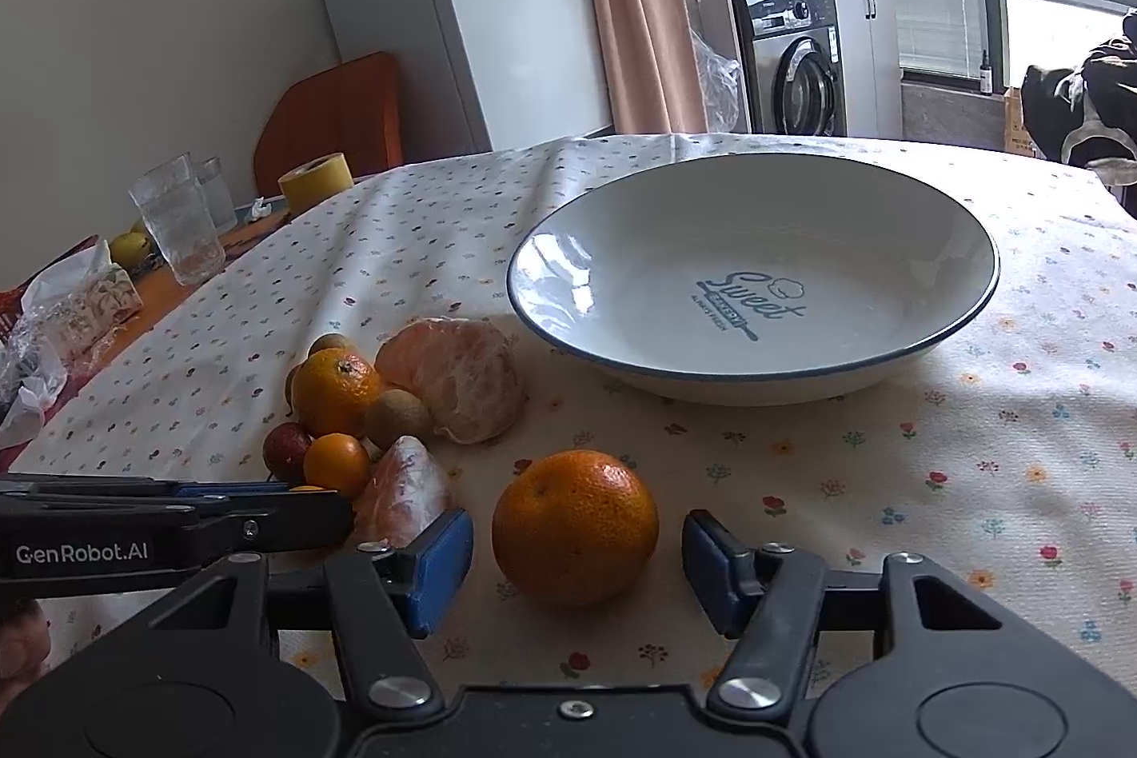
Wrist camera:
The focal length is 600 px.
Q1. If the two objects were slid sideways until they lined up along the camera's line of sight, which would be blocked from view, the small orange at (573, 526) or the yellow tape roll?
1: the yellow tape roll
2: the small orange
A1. 1

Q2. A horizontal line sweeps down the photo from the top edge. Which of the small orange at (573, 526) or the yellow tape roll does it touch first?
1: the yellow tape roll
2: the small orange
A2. 1

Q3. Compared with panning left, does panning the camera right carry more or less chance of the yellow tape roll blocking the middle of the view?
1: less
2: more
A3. 1

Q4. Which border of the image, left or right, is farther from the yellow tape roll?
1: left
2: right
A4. 2

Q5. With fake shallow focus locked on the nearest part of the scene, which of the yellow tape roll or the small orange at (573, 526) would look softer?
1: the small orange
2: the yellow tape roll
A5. 2

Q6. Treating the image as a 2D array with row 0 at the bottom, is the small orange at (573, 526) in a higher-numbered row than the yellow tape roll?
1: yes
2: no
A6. 2

